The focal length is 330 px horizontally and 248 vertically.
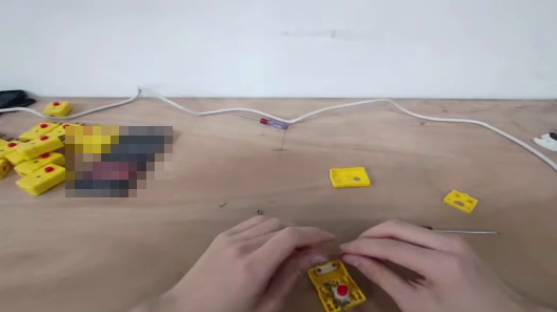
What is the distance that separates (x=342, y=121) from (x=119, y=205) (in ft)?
1.20

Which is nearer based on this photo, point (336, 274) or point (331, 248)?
point (331, 248)

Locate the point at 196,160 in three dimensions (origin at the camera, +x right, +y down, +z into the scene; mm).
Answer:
(-120, 4, 512)

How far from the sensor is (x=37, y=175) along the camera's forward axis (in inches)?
19.00

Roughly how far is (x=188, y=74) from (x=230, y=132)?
191mm

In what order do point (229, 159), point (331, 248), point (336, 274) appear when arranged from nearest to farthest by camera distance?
point (331, 248) → point (336, 274) → point (229, 159)

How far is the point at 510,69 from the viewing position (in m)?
0.59

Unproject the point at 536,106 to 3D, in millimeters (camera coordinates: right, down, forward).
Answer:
(510, -127, 621)

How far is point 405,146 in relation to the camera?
516 mm

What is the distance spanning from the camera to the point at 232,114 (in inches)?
24.05

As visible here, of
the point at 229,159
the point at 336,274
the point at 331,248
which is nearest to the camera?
the point at 331,248

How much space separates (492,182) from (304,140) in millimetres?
269

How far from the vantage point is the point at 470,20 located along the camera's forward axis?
1.692 feet

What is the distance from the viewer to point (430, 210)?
0.41 metres

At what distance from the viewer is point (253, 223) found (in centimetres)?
32.9

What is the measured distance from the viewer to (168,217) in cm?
44.0

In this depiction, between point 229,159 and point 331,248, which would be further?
point 229,159

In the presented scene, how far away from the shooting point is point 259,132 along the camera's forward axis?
1.826 ft

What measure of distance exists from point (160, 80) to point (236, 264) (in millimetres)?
510

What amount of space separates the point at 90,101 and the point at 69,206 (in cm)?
33.4

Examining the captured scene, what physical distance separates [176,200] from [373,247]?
265mm

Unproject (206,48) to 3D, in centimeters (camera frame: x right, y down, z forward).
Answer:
(-13.2, -25.8, 57.6)
